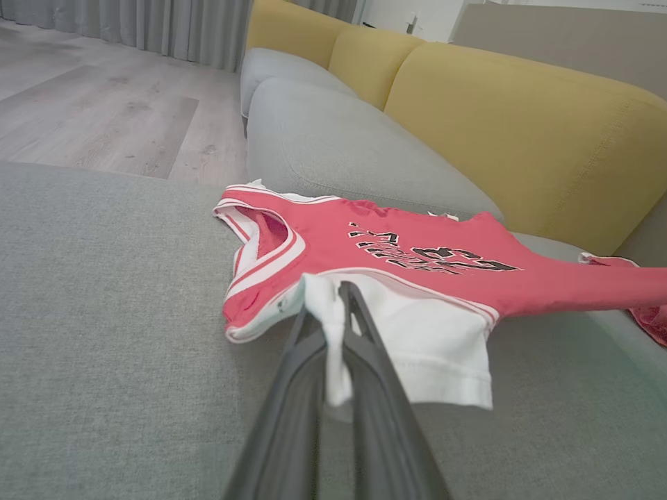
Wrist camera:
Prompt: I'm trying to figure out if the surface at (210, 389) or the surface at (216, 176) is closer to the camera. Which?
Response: the surface at (210, 389)

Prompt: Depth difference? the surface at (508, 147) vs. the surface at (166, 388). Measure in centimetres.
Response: 71.3 cm

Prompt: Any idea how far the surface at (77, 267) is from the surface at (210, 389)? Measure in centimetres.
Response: 14.2 cm

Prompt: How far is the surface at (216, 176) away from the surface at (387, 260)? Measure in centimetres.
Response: 114.3 cm

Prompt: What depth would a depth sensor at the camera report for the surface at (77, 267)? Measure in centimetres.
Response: 24.1 cm

